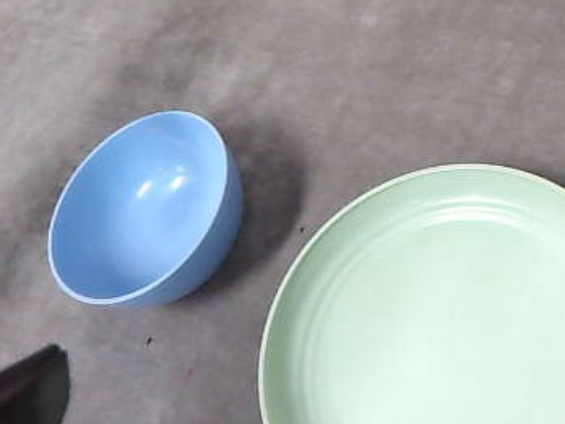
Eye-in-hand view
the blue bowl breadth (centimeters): 13
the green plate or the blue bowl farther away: blue bowl
